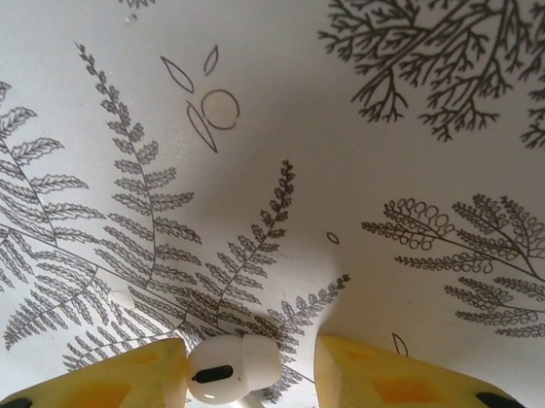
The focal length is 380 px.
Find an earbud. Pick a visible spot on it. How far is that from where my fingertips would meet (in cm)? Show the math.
Where the fingertips would meet: at (250, 354), depth: about 9.3 cm
Earbud: at (229, 367), depth: about 8.5 cm
Ahead = object depth - fingertip depth = 8.5 - 9.3 = -0.8 cm
Right of the fingertips: about -0.5 cm
Down from the fingertips: about 0.0 cm
Total distance = sqrt(ahead^2 + right^2 + down^2) = sqrt((-0.8)^2 + (-0.5)^2 + 0.0^2) = 0.9 cm
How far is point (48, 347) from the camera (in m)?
0.116
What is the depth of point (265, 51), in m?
0.063
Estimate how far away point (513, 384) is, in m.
0.085
